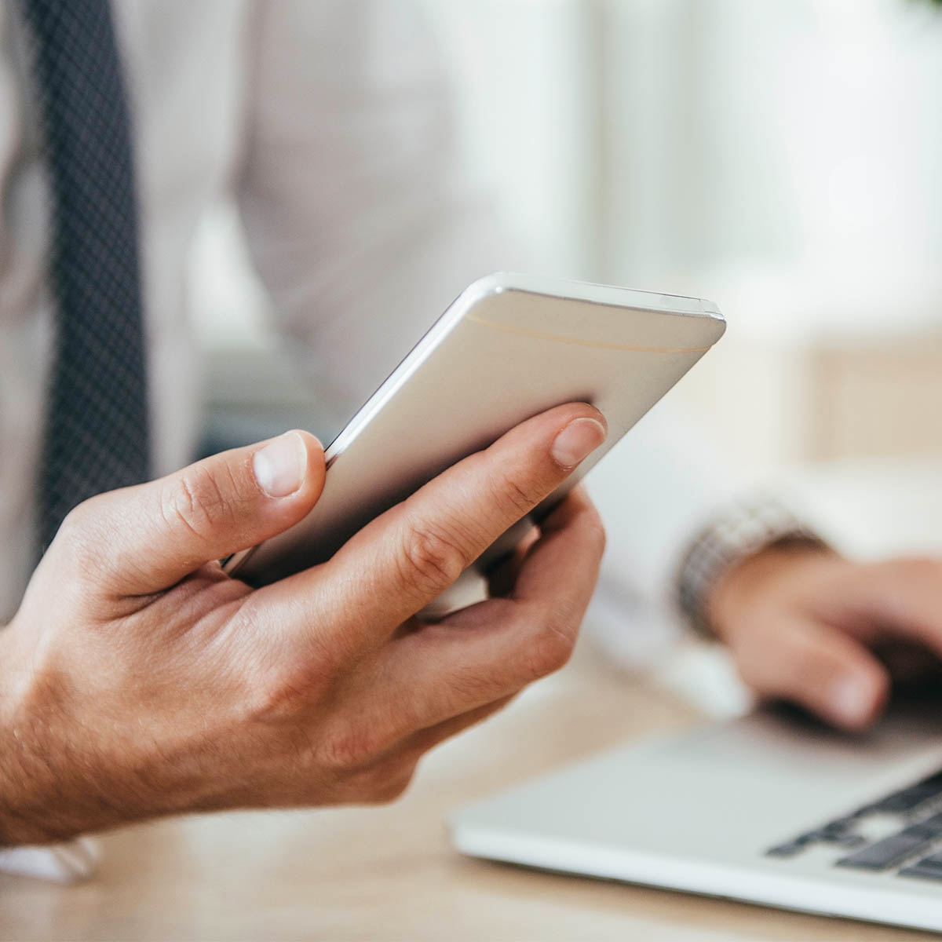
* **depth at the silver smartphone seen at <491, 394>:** 14.9 inches
